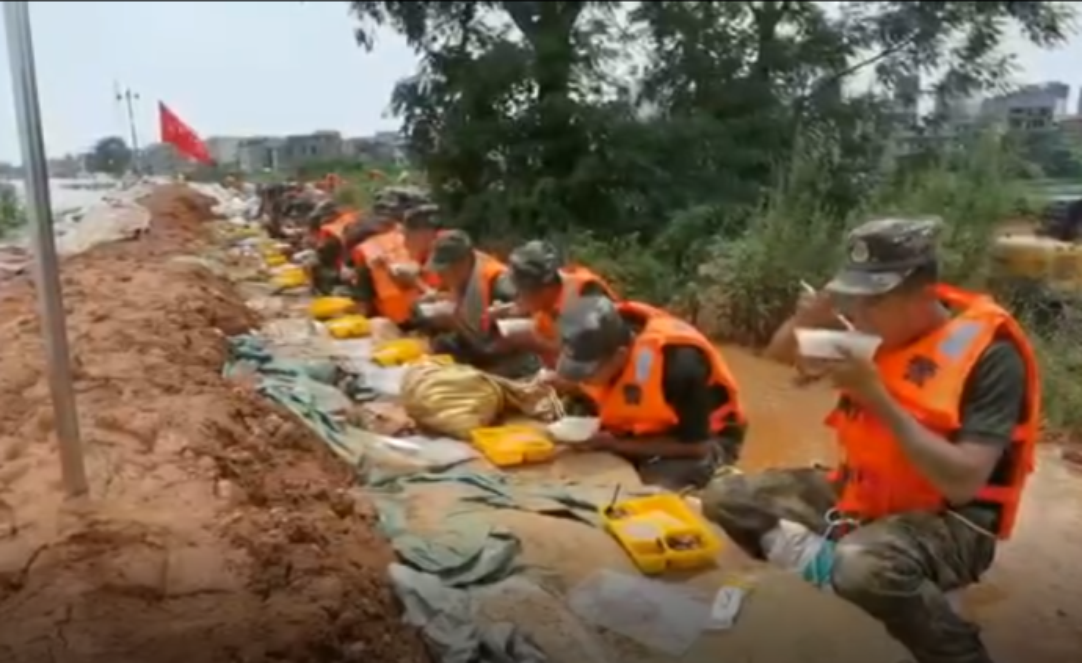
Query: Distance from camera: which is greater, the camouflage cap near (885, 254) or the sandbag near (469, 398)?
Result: the sandbag
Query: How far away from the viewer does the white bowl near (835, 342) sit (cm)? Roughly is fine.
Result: 295 cm
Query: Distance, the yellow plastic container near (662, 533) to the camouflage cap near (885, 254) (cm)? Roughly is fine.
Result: 76 cm
